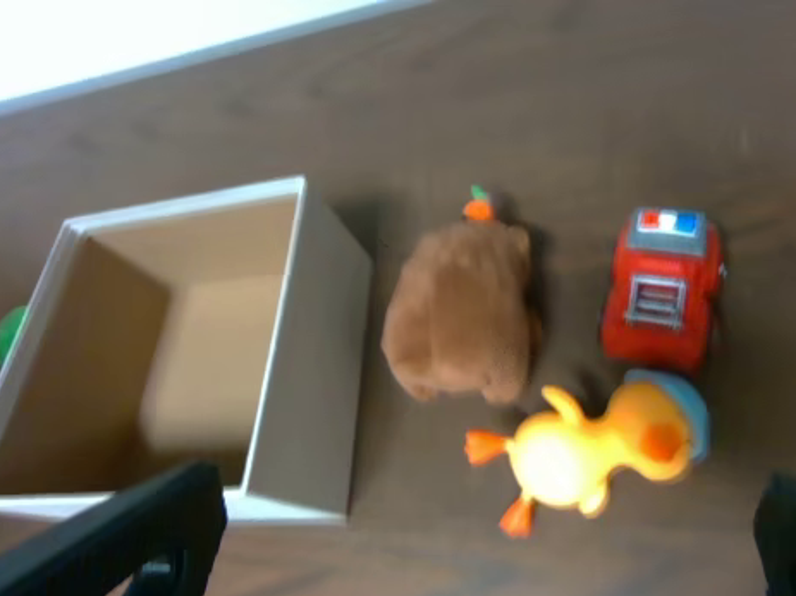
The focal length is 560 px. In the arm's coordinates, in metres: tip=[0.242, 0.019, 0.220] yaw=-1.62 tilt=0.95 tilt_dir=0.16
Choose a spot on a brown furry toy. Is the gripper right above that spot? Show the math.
Brown furry toy: at (461, 325)
Going straight down, the gripper lands at: (605, 574)
Gap right in the image ~ -0.058 m
Gap up in the image ~ 0.118 m
Image right, in the arm's axes = (cos(yaw), sin(yaw)) = (cos(-1.62), sin(-1.62)) = (-0.049, -0.999)
Image up, in the arm's axes = (-sin(yaw), cos(yaw)) = (0.999, -0.049)
Move = gap right * image right + gap up * image up = -0.058 * (-0.049, -0.999) + 0.118 * (0.999, -0.049) = (0.121, 0.052) m
Target = tip + move = (0.242, 0.019) + (0.121, 0.052) = (0.363, 0.071) m
Distance to move = sqrt(0.121**2 + 0.052**2) = 0.132 m
Lined up (within 0.02 m)? 0.132 >= 0.02, so no
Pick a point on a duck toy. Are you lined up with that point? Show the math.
Duck toy: at (568, 449)
Going straight down, the gripper lands at: (605, 574)
Gap right in the image ~ -0.009 m
Gap up in the image ~ 0.056 m
Image right, in the arm's axes = (cos(yaw), sin(yaw)) = (cos(-1.62), sin(-1.62)) = (-0.049, -0.999)
Image up, in the arm's axes = (-sin(yaw), cos(yaw)) = (0.999, -0.049)
Move = gap right * image right + gap up * image up = -0.009 * (-0.049, -0.999) + 0.056 * (0.999, -0.049) = (0.056, 0.006) m
Target = tip + move = (0.242, 0.019) + (0.056, 0.006) = (0.298, 0.025) m
Distance to move = sqrt(0.056**2 + 0.006**2) = 0.056 m
Lined up (within 0.02 m)? 0.056 >= 0.02, so no
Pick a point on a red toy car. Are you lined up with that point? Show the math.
Red toy car: at (667, 260)
Going straight down, the gripper lands at: (605, 574)
Gap right in the image ~ 0.052 m
Gap up in the image ~ 0.144 m
Image right, in the arm's axes = (cos(yaw), sin(yaw)) = (cos(-1.62), sin(-1.62)) = (-0.049, -0.999)
Image up, in the arm's axes = (-sin(yaw), cos(yaw)) = (0.999, -0.049)
Move = gap right * image right + gap up * image up = 0.052 * (-0.049, -0.999) + 0.144 * (0.999, -0.049) = (0.141, -0.059) m
Target = tip + move = (0.242, 0.019) + (0.141, -0.059) = (0.383, -0.040) m
Distance to move = sqrt(0.141**2 + (-0.059)**2) = 0.153 m
Lined up (within 0.02 m)? 0.153 >= 0.02, so no
